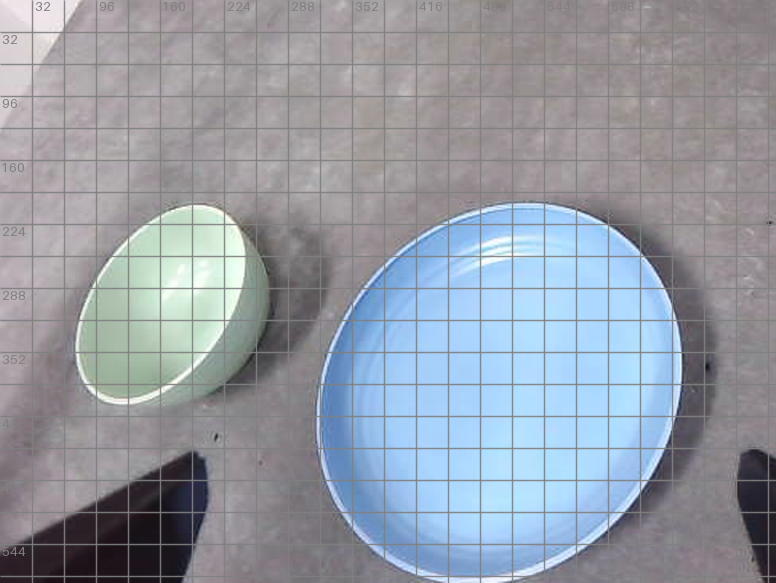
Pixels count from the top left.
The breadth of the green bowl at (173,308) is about 132 mm.
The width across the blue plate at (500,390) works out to 195 mm.
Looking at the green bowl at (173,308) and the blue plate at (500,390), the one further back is the green bowl.
